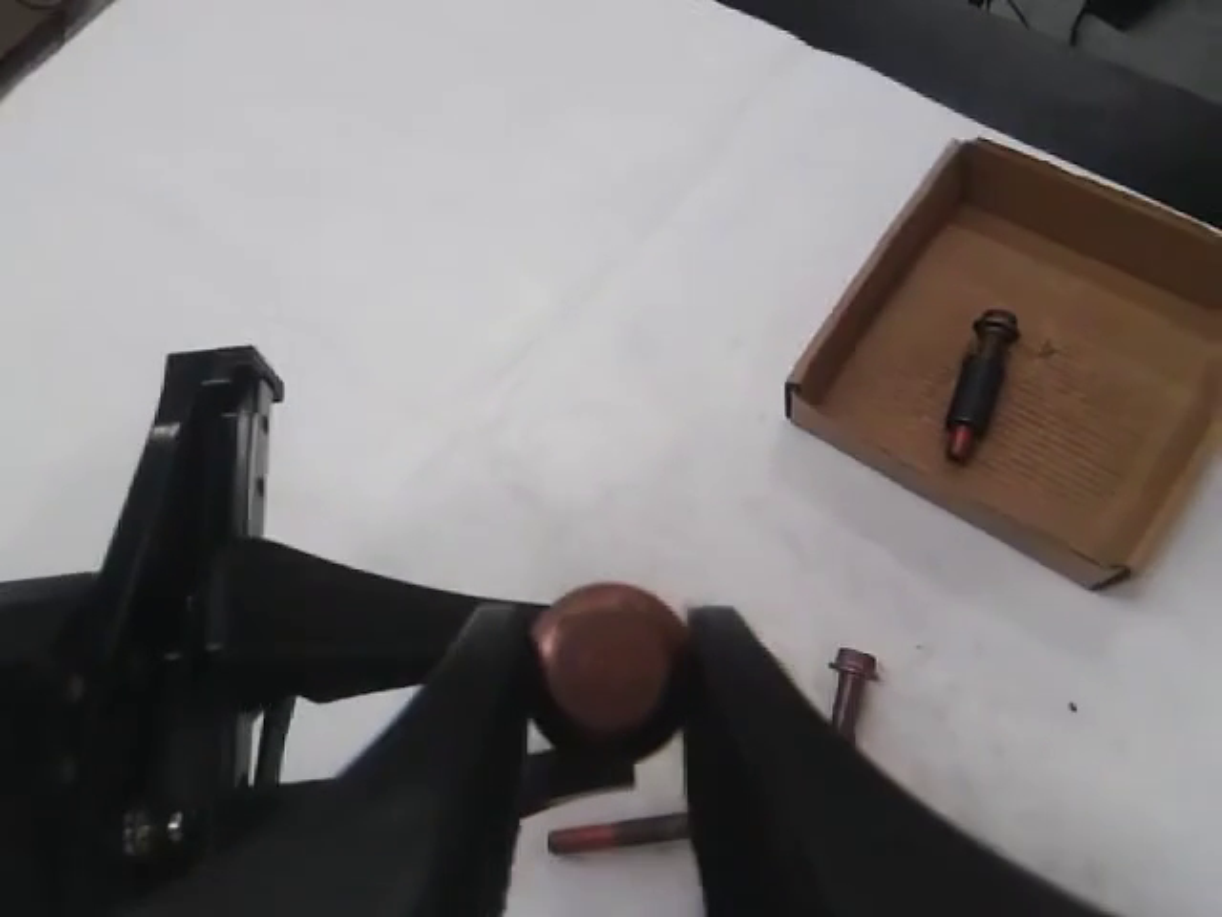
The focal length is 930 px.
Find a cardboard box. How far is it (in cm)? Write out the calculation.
Location: (875, 285)
Edge pixels: (949, 511), (1126, 194)
Size in pixels = √((1126 - 949)² + (511 - 194)²) = 363 px
Physical size ≈ 16.3 cm
Depth = focal length · physical size / size in pixels = 930 · 16.3 / 363 = 41.8 cm
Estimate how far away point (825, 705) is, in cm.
39.0
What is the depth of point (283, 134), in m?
0.555
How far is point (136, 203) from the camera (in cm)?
54.9
